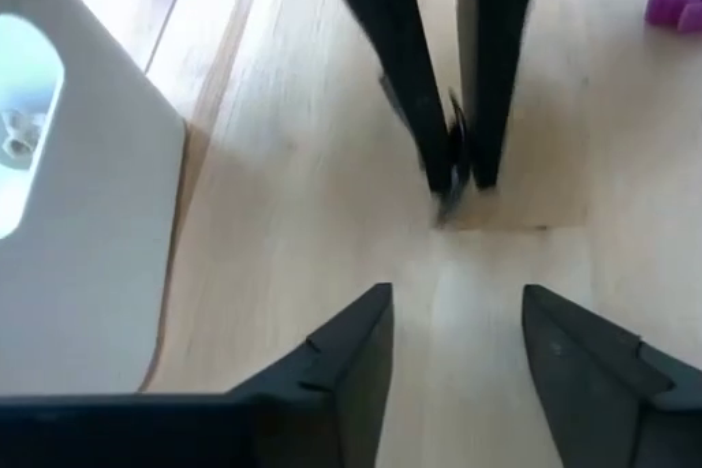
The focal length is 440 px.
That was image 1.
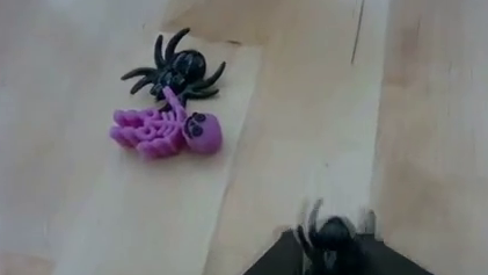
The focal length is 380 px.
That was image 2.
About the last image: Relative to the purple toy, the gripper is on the right.
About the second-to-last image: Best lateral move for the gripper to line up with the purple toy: right.
